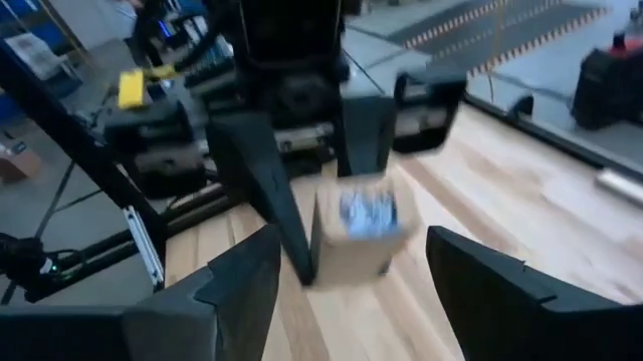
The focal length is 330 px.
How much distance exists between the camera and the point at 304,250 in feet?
0.429

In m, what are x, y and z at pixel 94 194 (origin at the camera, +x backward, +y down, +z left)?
(-2.594, 0.087, 1.874)

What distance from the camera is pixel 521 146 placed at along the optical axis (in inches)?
23.76

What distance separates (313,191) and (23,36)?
479.4cm

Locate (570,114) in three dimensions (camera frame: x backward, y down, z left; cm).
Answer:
(-190.4, -40.4, -142.6)

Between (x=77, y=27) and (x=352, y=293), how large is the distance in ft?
18.299

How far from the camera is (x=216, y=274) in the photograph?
0.071 meters

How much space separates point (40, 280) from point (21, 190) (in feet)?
11.093

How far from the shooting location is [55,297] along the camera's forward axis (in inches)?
25.33

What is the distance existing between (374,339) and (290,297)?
0.145 metres

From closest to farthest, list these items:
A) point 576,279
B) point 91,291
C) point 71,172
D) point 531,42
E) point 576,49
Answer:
point 576,279 < point 91,291 < point 576,49 < point 531,42 < point 71,172

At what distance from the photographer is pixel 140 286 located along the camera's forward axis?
604 mm

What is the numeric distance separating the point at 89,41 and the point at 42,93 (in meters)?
5.214

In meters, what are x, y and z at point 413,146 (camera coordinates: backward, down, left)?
(-0.209, -0.023, -0.054)

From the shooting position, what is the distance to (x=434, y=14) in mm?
3830

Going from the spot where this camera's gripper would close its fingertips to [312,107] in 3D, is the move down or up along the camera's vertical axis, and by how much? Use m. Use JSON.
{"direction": "up", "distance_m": 0.059}

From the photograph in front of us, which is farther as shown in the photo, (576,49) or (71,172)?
(71,172)

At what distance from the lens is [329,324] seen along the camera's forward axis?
0.451m

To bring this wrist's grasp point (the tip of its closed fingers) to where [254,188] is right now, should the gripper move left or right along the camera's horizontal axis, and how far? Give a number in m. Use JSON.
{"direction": "left", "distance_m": 0.044}

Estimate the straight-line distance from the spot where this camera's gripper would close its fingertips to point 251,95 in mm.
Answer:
101

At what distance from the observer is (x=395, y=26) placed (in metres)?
3.870

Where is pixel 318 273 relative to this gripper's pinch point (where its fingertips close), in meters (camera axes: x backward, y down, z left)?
(-0.011, 0.015, 0.014)

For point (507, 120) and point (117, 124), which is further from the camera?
point (507, 120)

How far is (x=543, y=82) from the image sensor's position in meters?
2.236

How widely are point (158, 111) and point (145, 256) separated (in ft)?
1.799

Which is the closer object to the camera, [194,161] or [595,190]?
[194,161]

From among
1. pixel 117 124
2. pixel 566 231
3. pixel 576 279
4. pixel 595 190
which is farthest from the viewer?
pixel 595 190
